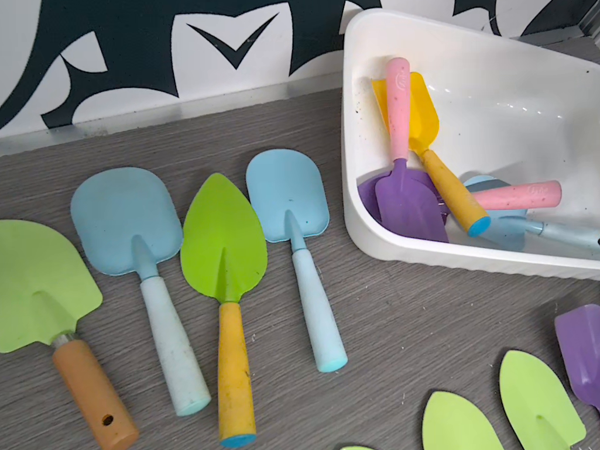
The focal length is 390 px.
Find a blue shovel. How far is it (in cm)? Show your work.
Location: (122, 208)
Endpoints: (106, 170), (199, 410)
Size in the image = sqrt((199 - 106)^2 + (410 - 170)^2) = 257 px
Physical size ≈ 20.1 cm
Distance = focal length * physical size / size in the image = 390 * 20.1 / 257 = 30.5 cm
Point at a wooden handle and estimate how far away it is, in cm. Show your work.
Location: (102, 408)
Endpoints: (66, 343), (125, 449)
Size in the image = sqrt((125 - 66)^2 + (449 - 343)^2) = 121 px
Physical size ≈ 8.2 cm
Distance = focal length * physical size / size in the image = 390 * 8.2 / 121 = 26.4 cm
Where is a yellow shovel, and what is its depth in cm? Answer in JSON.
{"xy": [469, 213], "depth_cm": 37.0}
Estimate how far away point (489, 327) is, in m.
0.390
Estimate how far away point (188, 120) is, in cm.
37.8
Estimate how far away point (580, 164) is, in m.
0.494
